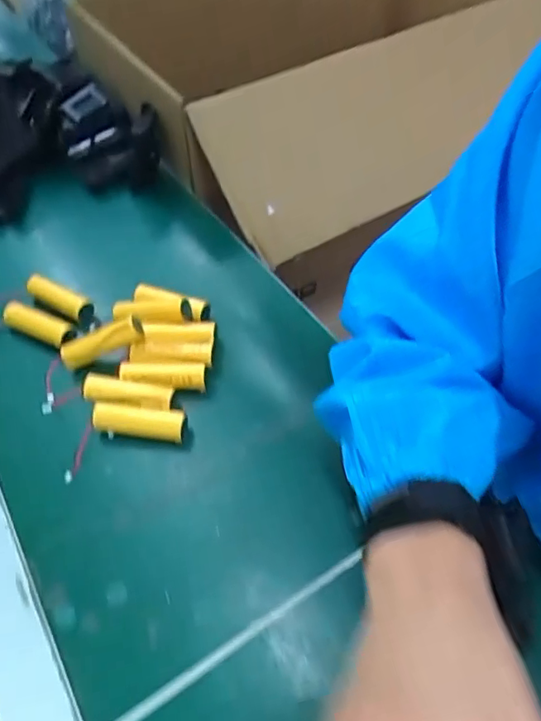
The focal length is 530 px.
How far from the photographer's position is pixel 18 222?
623 millimetres

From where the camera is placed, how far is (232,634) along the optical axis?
341mm

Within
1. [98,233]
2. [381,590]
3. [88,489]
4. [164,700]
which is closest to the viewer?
[381,590]

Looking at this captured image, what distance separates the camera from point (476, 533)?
10.48 inches

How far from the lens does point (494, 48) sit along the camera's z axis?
0.723 m

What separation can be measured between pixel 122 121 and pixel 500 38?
51.6 cm

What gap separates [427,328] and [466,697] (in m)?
0.189

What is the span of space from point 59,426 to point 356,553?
0.247 m

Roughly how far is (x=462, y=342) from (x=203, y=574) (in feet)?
0.755

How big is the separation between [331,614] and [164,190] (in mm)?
511

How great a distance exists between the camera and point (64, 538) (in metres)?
0.382

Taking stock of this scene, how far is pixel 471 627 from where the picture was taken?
218mm

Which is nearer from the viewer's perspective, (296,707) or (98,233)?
(296,707)

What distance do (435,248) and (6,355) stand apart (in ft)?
1.242

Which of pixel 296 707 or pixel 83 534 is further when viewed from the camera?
pixel 83 534

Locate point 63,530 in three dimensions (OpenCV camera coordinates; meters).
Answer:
(-0.150, 0.123, 0.386)

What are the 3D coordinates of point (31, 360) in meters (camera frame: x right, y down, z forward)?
(-0.212, 0.000, 0.472)

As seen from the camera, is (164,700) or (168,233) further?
(168,233)

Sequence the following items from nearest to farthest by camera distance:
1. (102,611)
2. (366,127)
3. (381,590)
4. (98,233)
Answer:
(381,590), (102,611), (98,233), (366,127)

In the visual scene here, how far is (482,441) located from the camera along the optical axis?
11.25 inches

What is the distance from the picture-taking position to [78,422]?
1.387 ft

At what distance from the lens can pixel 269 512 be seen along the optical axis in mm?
387

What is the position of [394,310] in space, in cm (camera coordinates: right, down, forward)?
(7.6, -3.1, 32.6)
